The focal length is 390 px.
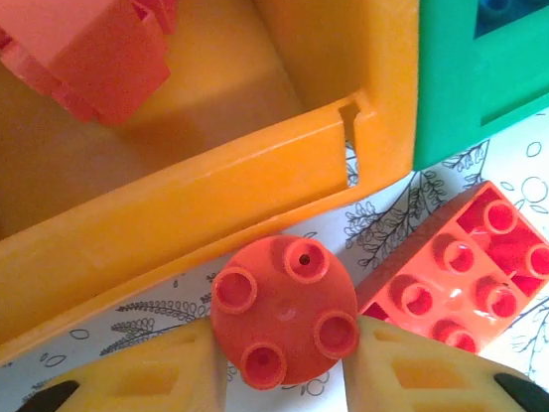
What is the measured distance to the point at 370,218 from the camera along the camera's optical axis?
0.408ft

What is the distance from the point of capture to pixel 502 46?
0.081 meters

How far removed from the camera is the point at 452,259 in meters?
0.104

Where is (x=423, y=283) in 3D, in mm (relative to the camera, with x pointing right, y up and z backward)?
(39, -20, -102)

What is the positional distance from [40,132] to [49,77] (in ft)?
0.156

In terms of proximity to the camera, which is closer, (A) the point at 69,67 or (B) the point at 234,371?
(A) the point at 69,67

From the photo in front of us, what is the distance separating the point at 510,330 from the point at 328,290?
0.079 meters

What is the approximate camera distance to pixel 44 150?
117 mm

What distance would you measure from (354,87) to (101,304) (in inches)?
2.83

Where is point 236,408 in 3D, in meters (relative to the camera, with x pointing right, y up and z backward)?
(-0.011, -0.061, -0.118)

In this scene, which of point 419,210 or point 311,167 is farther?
point 419,210

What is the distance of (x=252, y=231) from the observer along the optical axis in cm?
8.8

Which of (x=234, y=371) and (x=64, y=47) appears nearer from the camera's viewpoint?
(x=64, y=47)

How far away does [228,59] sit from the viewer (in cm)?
12.3

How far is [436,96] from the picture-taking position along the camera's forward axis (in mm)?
80

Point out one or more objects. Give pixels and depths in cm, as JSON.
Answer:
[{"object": "green container", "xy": [453, 74], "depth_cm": 7.7}, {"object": "round red-orange lego", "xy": [285, 310], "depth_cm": 8.2}, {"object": "rectangular red-orange lego", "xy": [463, 268], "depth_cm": 10.3}, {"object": "yellow-orange container", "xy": [185, 204], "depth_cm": 8.0}]

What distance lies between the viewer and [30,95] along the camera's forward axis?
11.9 centimetres

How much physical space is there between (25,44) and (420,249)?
0.099 m
